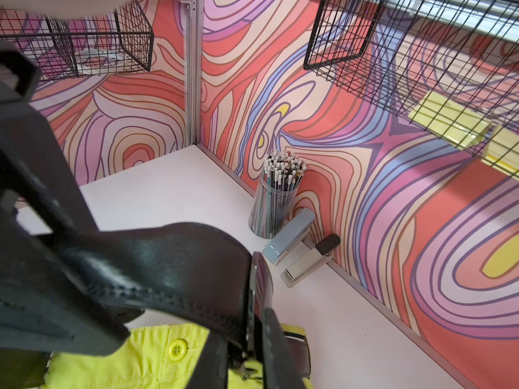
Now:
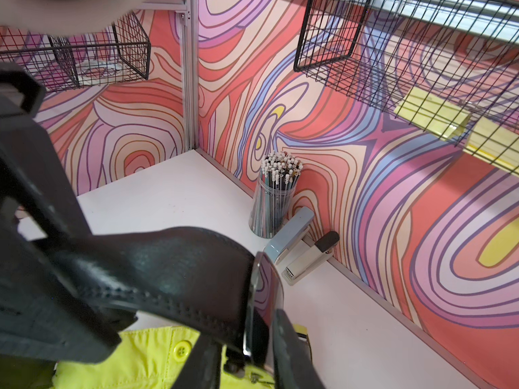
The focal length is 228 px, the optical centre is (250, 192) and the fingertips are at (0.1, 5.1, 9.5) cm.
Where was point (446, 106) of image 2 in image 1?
[465, 113]
